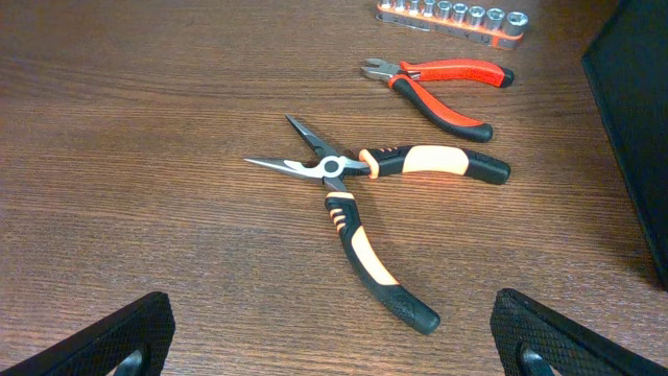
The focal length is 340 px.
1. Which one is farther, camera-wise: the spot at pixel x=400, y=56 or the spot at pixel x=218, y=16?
spot at pixel x=218, y=16
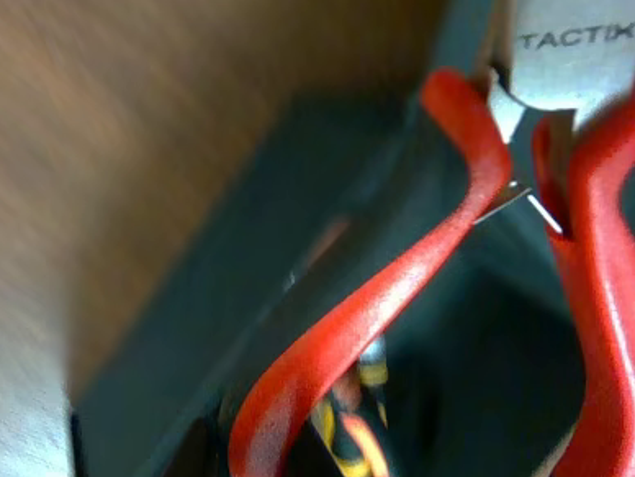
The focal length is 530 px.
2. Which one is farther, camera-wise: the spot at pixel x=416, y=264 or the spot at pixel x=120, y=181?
spot at pixel x=120, y=181
